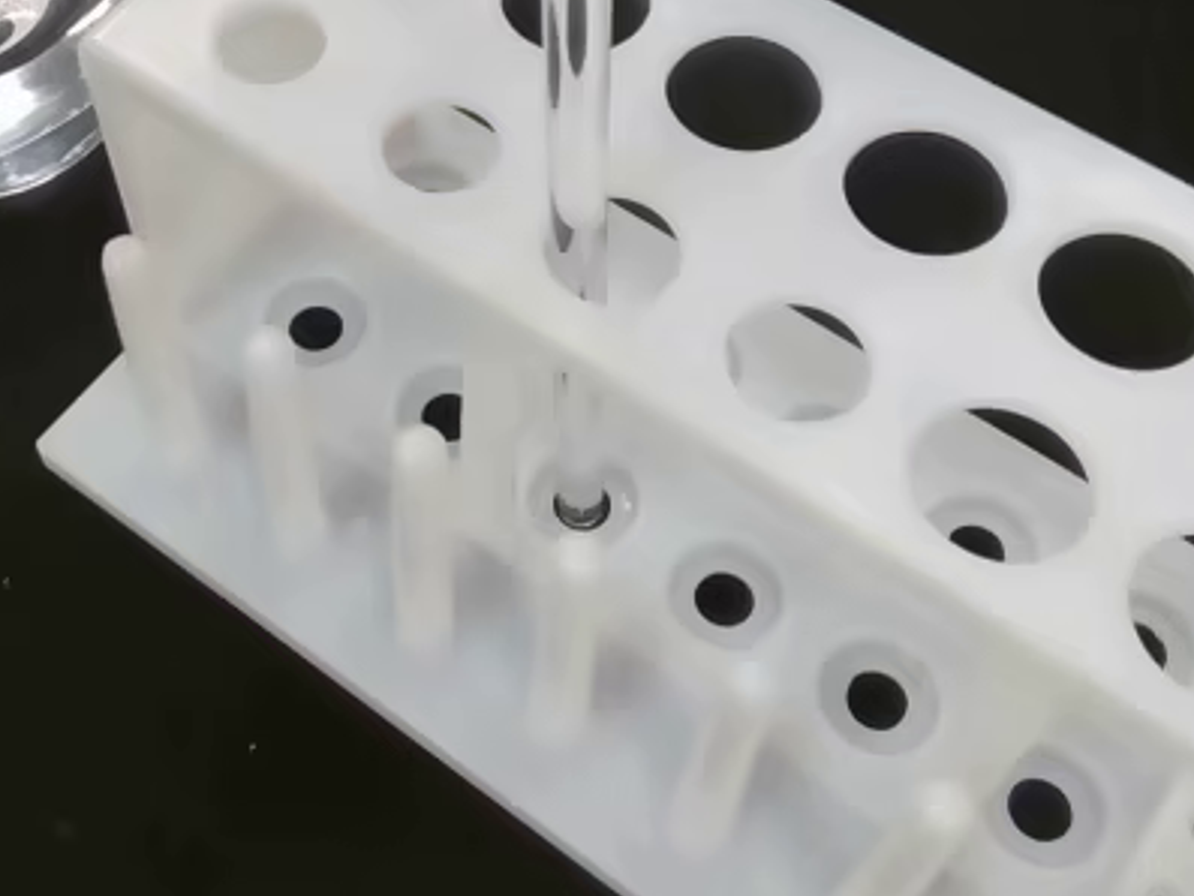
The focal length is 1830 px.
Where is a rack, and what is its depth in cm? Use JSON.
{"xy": [807, 461], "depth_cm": 22.5}
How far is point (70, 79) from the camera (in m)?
0.340
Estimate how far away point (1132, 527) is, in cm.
22.0
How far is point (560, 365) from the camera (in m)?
0.238
